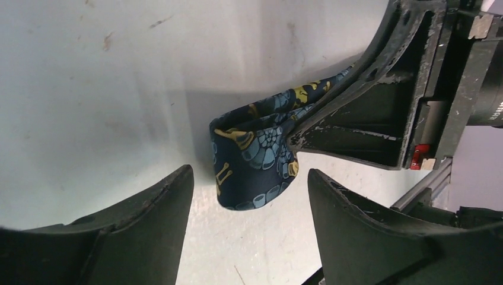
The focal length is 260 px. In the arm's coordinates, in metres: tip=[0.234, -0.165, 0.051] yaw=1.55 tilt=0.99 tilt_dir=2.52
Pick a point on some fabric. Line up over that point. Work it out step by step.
Fabric: at (255, 163)
Where the gripper would land: (245, 172)
Gap right in the image ≈ 0.006 m
Gap up in the image ≈ 0.005 m
Image right, in the arm's axes = (cos(yaw), sin(yaw)) = (cos(1.55), sin(1.55)) = (0.021, 1.000)
Image up, in the arm's axes = (-sin(yaw), cos(yaw)) = (-1.000, 0.021)
Move = gap right · image right + gap up · image up = 0.006 · (0.021, 1.000) + 0.005 · (-1.000, 0.021) = (-0.005, 0.006) m
Target = tip + move = (0.234, -0.165) + (-0.005, 0.006) = (0.229, -0.159) m
Distance to move = √((-0.005)² + 0.006²) = 0.008 m
Lined up already (within 0.02 m)? 0.008 < 0.02, so yes
